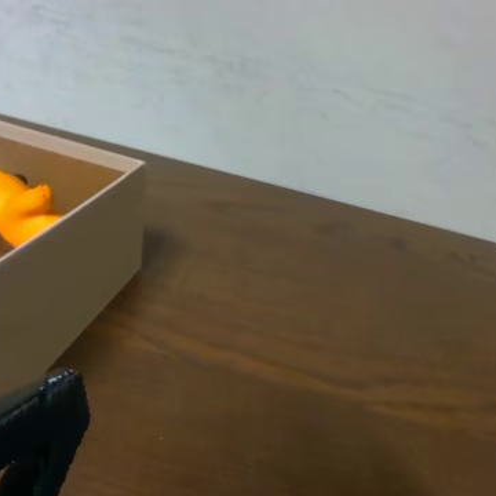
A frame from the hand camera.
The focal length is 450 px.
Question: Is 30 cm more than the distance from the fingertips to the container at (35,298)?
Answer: yes

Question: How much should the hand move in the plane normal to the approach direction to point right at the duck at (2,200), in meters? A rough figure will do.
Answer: left 0.21 and down 0.03

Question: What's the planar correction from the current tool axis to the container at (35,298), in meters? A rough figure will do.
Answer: left 0.15 and down 0.06

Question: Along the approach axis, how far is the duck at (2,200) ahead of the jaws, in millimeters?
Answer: 226

